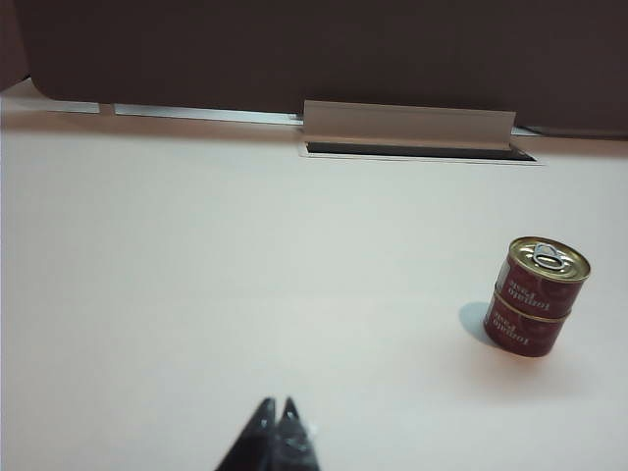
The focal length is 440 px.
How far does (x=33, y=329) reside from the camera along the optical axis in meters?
0.314

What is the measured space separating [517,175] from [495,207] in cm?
13.8

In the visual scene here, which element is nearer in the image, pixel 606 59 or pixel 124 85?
pixel 124 85

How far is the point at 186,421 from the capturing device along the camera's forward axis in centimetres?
26.1

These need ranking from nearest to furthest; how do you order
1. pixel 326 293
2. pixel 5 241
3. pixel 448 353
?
pixel 448 353 → pixel 326 293 → pixel 5 241

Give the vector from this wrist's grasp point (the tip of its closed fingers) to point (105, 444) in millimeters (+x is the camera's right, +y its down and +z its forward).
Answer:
(-109, 76, 150)

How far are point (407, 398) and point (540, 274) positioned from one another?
0.122 meters

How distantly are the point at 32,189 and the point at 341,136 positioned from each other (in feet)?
1.477

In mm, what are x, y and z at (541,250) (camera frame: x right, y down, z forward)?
(158, 10, 324)

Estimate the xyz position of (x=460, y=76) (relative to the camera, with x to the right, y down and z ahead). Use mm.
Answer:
(231, -269, 749)

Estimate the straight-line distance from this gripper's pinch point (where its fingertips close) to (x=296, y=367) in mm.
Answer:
214

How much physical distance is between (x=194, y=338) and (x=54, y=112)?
602 mm

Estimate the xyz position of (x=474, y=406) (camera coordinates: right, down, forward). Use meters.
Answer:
(0.098, 0.109, 0.288)

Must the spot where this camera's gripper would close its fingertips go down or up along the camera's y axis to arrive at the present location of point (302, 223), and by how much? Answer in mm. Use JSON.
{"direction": "up", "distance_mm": 52}

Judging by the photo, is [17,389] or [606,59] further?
[606,59]

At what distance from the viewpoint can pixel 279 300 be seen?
36.2 centimetres

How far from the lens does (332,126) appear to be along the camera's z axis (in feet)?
2.430

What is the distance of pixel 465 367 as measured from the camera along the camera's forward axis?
317 millimetres

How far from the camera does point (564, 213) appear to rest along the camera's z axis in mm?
557

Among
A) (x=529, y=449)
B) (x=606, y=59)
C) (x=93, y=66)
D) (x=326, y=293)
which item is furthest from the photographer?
(x=606, y=59)

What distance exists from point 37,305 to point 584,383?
0.400m

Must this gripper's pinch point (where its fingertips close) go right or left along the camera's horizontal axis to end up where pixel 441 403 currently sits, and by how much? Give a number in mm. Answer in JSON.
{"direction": "right", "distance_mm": 85}

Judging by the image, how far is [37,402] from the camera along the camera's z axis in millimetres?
263

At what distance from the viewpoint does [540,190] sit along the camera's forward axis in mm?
612

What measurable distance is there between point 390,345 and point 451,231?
0.206 metres

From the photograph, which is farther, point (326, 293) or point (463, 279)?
point (463, 279)

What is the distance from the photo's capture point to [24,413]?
0.841 ft
